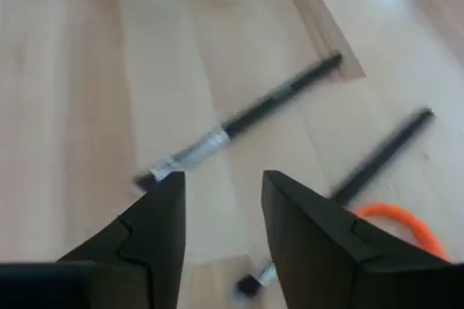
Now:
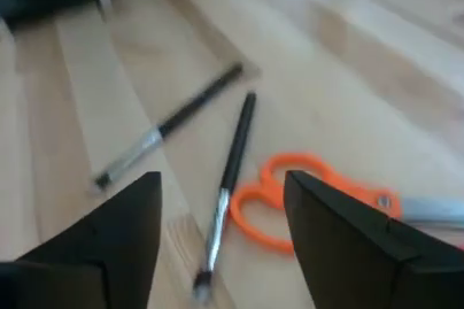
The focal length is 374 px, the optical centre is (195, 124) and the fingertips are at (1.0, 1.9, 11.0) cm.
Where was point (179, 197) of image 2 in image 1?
[240, 229]
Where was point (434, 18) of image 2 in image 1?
out of view
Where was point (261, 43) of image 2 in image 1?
[369, 26]
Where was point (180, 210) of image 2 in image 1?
[240, 251]
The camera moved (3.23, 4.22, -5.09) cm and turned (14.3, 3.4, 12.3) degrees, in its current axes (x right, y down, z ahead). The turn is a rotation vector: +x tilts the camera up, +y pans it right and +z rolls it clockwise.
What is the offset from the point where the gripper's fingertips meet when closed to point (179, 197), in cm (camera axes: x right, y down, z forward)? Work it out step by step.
Match in image 1: (240, 229)
Lens distortion: small
Corrected for the turn = (240, 229) rotated by (-14.3, -3.4, -12.3) degrees = (255, 326)
Shift in y = 326 − 197 = 129 px
Pixels from centre = 326 − 124 = 202 px
Depth = (focal length × move down − pixels from centre × move ahead) ÷ shift = (374 × 4.22 − 202 × (-5.09)) ÷ 129 = (1578.28 − (-1028.18)) ÷ 129 = 2606.46 ÷ 129 = 20.2 cm
Right of the camera = (x − centre x) × depth ÷ focal length = (179 − 195) × 20.2 ÷ 374 = -0.9 cm
Down from the camera = (y − centre y) × depth ÷ focal length = (197 − 124) × 20.2 ÷ 374 = 3.9 cm
Offset = (right, down, depth) − fingertips = (-0.9, 3.9, 20.2) − (1.0, 1.9, 11.0) = (-1.9, 2.0, 9.2) cm
Would the fingertips close on that exact spot? no
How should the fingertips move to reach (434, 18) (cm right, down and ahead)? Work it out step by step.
Match in image 1: out of view, so can't triangulate
Depth ≈ 27.8 cm
Right of the camera ≈ 18.1 cm
Down from the camera ≈ -7.9 cm
Offset = (right, down, depth) − fingertips = (18.1, -7.9, 27.8) − (1.0, 1.9, 11.0) = (17.1, -9.8, 16.8) cm
Would the fingertips close on that exact spot? no
